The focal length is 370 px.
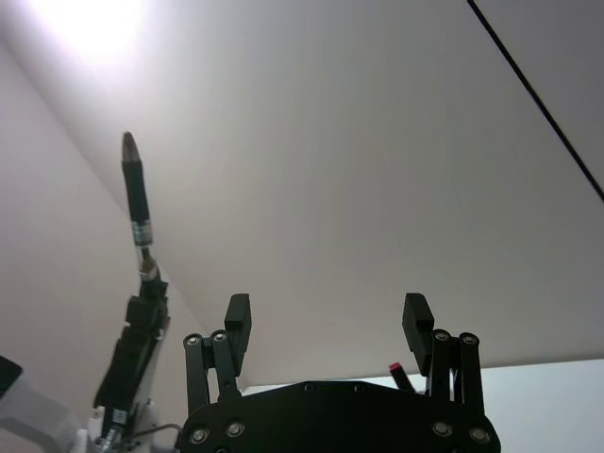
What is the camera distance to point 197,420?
0.112m

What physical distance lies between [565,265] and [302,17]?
1.346 feet

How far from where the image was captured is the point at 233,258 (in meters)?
0.794

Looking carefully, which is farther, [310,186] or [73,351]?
[73,351]

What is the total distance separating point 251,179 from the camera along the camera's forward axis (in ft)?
2.093

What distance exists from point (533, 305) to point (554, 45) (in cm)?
28.2

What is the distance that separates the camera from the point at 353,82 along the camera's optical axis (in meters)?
0.444

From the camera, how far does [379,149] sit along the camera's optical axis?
1.522ft

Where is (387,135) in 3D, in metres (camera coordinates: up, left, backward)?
(0.110, -0.101, -0.449)

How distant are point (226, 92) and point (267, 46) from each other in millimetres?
112

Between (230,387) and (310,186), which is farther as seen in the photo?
(310,186)

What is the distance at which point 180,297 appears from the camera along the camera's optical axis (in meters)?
1.017

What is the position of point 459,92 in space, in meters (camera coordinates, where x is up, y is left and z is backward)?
(0.137, -0.160, -0.379)

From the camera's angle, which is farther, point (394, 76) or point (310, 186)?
point (310, 186)

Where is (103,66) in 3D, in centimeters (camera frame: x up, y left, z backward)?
(31.9, 40.0, -73.3)

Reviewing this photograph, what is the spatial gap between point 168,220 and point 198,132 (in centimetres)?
30.8

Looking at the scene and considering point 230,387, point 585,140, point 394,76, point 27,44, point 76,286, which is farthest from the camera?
point 27,44

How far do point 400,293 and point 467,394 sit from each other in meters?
0.435

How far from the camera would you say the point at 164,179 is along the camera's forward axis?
811 mm

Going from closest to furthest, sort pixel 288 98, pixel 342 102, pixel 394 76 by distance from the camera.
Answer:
1. pixel 394 76
2. pixel 342 102
3. pixel 288 98

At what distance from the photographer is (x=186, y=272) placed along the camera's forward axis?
0.971 meters

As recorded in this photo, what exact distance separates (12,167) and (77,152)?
0.456 ft

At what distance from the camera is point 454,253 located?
1.536 feet
